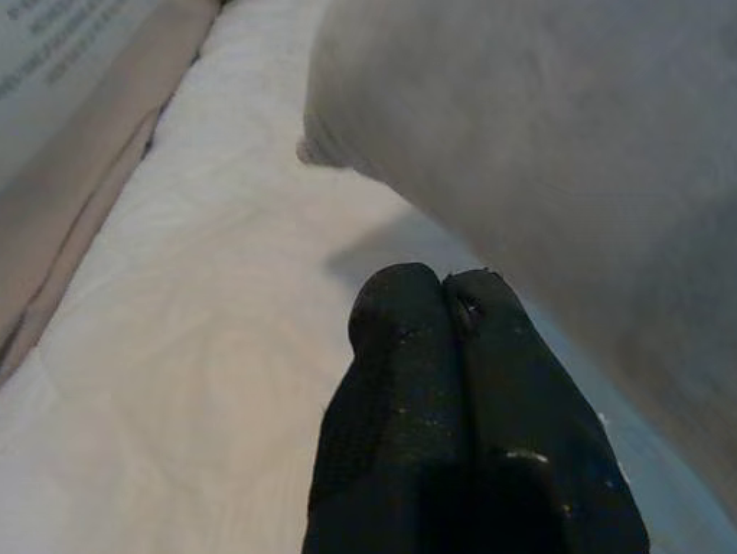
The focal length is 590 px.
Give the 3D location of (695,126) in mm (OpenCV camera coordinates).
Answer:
(82, -38, 144)

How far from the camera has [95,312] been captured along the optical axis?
1.505ft

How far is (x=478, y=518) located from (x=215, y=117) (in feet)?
2.235

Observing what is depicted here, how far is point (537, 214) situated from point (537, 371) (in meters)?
0.126

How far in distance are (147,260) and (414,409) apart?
0.472 metres

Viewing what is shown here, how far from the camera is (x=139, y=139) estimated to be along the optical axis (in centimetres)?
66.1

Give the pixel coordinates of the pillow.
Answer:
[619, 123]

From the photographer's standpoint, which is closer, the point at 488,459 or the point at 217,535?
the point at 488,459

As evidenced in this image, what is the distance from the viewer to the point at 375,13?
0.769 feet

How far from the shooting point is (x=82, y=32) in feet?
2.141

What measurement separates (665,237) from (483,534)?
11.2 cm

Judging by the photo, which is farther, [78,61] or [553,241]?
[78,61]

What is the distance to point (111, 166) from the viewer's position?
24.32 inches

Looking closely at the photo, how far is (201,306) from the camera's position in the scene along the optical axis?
1.449ft

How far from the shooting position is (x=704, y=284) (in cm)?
14.1

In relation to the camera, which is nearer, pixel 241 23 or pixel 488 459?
pixel 488 459

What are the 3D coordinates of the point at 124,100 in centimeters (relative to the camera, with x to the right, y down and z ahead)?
(-27.9, -20.2, 68.3)

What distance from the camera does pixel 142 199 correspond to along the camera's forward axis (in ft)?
1.877
